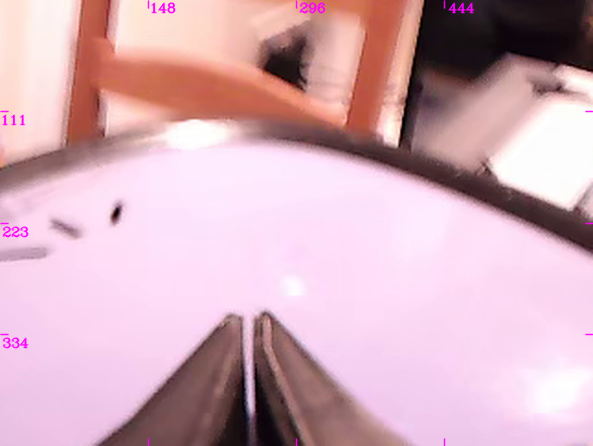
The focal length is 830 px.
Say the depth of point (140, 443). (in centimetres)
9.2 centimetres
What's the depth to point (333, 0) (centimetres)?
72.0 centimetres
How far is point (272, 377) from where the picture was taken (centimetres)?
11.0 centimetres
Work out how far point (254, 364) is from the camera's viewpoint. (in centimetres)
11.6 centimetres
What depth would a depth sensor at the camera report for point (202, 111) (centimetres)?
80.6 centimetres
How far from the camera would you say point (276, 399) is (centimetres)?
10.4 centimetres
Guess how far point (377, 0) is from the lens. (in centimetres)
70.3 centimetres
